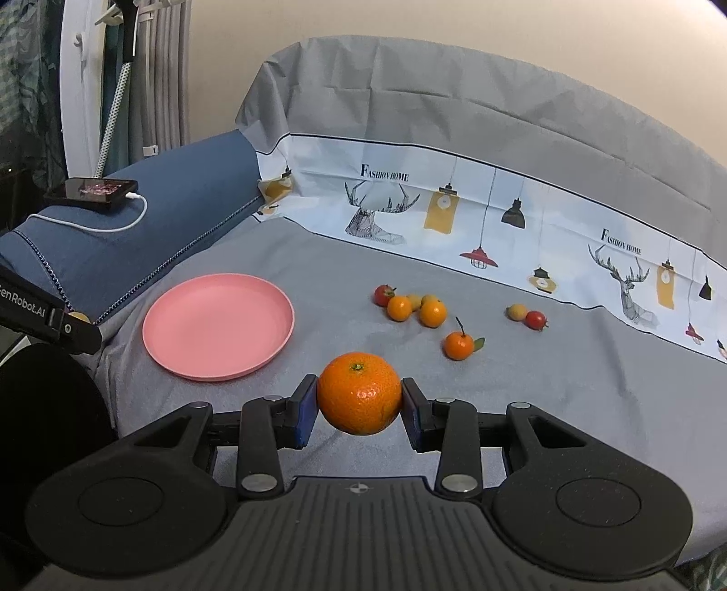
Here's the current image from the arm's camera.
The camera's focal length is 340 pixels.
Operator: Of the plate @ (218, 325) and the spot at pixel (412, 257), which one is farther from the camera? Answer in a sentence.
Robot: Checking the spot at pixel (412, 257) against the plate @ (218, 325), the farther from the camera turns out to be the spot at pixel (412, 257).
Operator: Guess how far the spot at pixel (281, 287) is from the lens. (in metres) Answer in a sentence.
Robot: The spot at pixel (281, 287) lies at roughly 0.511 meters from the camera.
Operator: I need to know which of the spot at pixel (565, 292) and the spot at pixel (71, 278) is farther from the camera. Answer in a sentence.
Robot: Between the spot at pixel (565, 292) and the spot at pixel (71, 278), the more distant from the lens is the spot at pixel (565, 292).
Operator: I'm checking: the spot at pixel (407, 24) further than 0.3 meters from the camera? True or false?
Robot: True.
